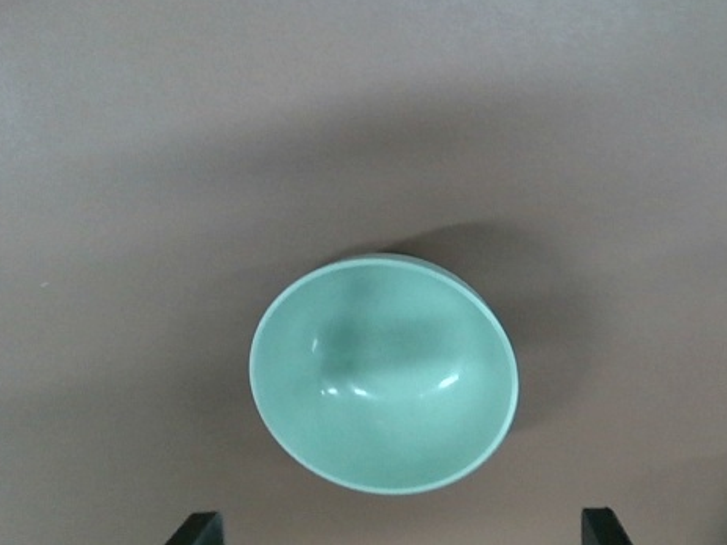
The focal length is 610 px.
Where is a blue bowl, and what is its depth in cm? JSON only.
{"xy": [383, 371], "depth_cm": 35.6}
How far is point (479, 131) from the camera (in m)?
0.306
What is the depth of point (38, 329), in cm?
36.3
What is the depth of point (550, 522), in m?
0.401
